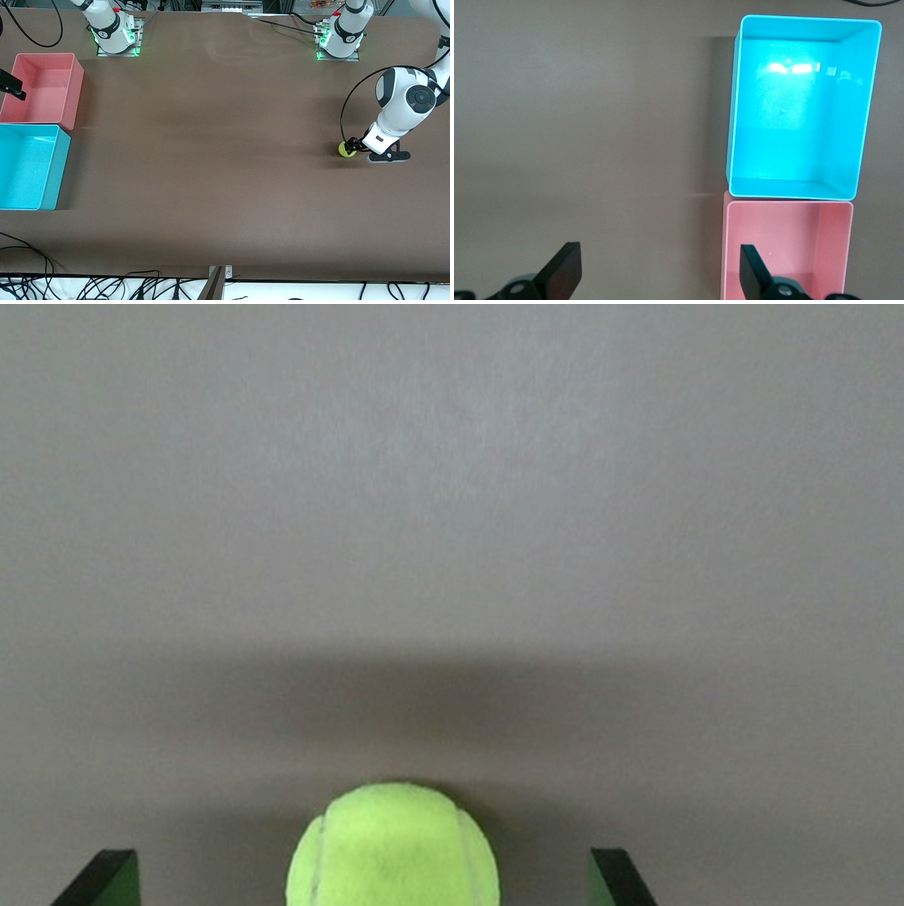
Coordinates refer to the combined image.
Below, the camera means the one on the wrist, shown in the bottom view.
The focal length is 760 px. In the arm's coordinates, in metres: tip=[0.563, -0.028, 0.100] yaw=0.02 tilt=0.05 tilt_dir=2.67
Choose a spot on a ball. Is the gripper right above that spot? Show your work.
Ball: at (393, 894)
Spot straight below the gripper: (396, 733)
Error right in the image ~ 0.001 m
Error up in the image ~ -0.032 m
Image right, in the arm's axes = (cos(yaw), sin(yaw)) = (cos(0.02), sin(0.02)) = (1.000, 0.020)
Image up, in the arm's axes = (-sin(yaw), cos(yaw)) = (-0.020, 1.000)
Move = error right * image right + error up * image up = 0.001 * (1.000, 0.020) + (-0.032) * (-0.020, 1.000) = (0.002, -0.032) m
Target = tip + move = (0.563, -0.028) + (0.002, -0.032) = (0.565, -0.060) m
Length of the move = sqrt(0.002**2 + (-0.032)**2) = 0.032 m
Lined up (within 0.02 m)? 0.032 >= 0.02, so no
